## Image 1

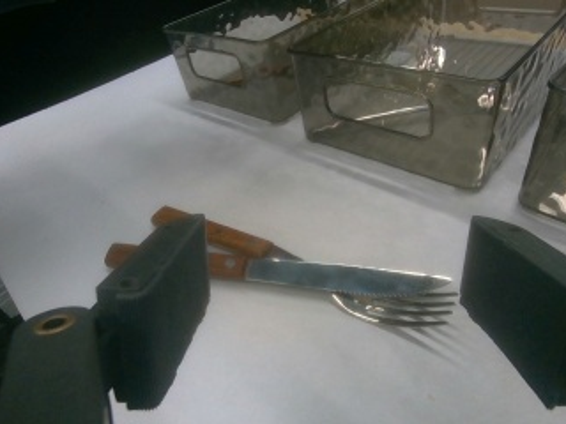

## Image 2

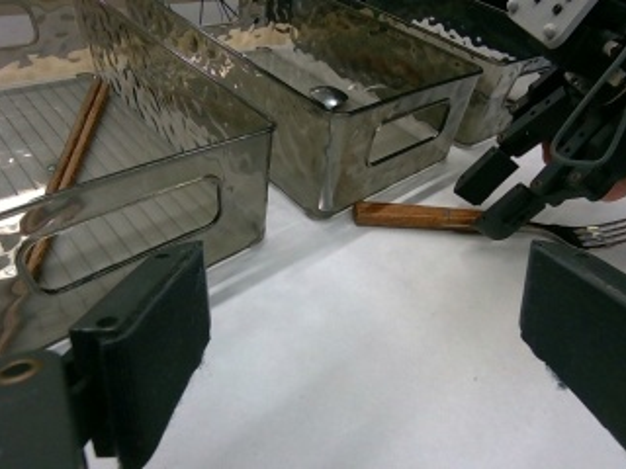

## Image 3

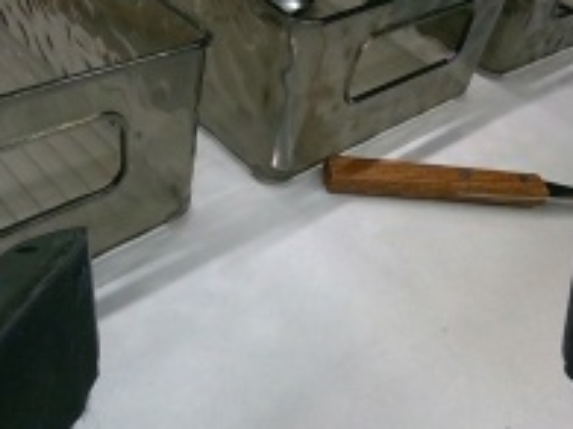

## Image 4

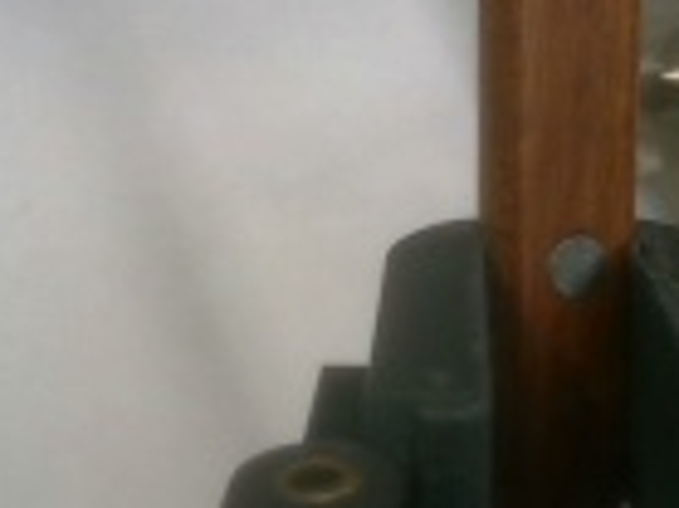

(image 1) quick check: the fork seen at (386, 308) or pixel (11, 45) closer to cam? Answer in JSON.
{"result": "fork seen at (386, 308)"}

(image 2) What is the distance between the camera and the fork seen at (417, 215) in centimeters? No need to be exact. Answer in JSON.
{"result_cm": 27}

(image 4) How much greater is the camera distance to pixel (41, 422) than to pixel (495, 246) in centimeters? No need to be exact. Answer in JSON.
{"result_cm": 13}

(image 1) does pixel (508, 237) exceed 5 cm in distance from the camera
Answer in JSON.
{"result": true}

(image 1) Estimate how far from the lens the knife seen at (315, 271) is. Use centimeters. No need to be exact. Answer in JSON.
{"result_cm": 21}

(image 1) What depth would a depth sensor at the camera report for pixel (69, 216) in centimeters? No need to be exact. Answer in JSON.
{"result_cm": 31}

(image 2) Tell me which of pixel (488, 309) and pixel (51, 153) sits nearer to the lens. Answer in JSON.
{"result": "pixel (488, 309)"}

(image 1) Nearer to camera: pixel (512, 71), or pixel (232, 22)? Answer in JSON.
{"result": "pixel (512, 71)"}

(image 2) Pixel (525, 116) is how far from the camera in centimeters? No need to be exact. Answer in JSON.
{"result_cm": 26}

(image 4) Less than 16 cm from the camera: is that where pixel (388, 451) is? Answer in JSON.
{"result": true}

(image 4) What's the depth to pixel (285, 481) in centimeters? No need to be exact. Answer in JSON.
{"result_cm": 7}

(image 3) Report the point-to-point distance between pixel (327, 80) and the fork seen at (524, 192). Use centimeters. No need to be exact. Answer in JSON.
{"result_cm": 10}

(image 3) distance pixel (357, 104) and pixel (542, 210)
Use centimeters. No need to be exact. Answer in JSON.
{"result_cm": 10}

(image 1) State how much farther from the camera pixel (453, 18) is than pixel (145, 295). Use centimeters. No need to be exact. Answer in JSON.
{"result_cm": 36}

